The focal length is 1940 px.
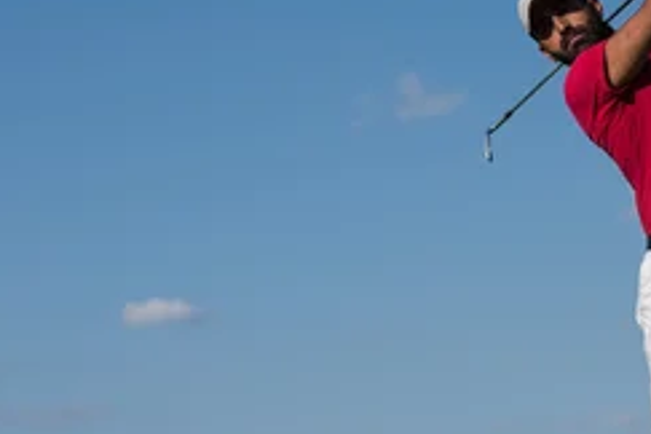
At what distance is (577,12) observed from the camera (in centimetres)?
1099

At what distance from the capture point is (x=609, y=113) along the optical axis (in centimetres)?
1063

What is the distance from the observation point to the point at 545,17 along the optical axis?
11074 mm

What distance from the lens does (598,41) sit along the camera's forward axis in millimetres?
11024

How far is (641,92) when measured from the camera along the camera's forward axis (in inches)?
415

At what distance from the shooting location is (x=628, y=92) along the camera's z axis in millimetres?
10556
